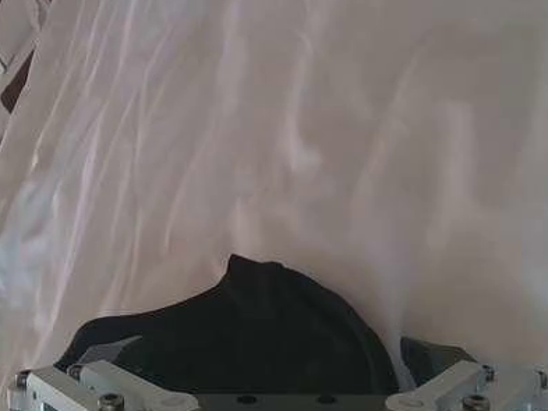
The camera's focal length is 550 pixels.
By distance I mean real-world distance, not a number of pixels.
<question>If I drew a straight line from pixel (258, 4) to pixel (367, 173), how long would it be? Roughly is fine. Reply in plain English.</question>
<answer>The vector from pixel (258, 4) to pixel (367, 173) has a length of 0.21 m.</answer>
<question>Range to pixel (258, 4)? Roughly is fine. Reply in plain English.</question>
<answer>From the viewpoint of this photo, pixel (258, 4) is 0.41 m away.</answer>
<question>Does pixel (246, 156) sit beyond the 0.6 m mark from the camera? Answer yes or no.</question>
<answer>no</answer>
